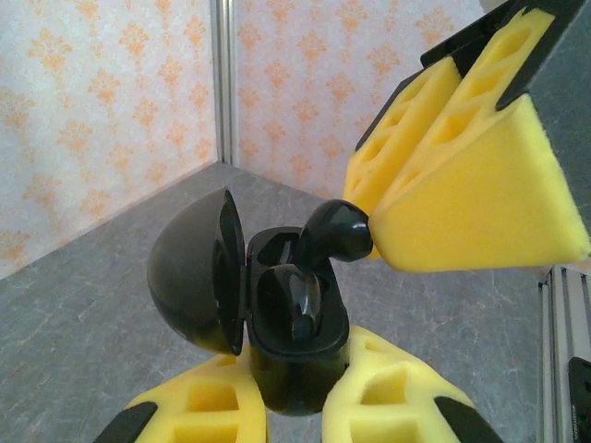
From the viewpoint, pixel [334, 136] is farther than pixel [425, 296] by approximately 188 millimeters.
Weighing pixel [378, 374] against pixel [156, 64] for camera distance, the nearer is pixel [378, 374].
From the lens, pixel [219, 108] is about 827 millimeters away.
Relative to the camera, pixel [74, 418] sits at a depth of 379 millimeters.
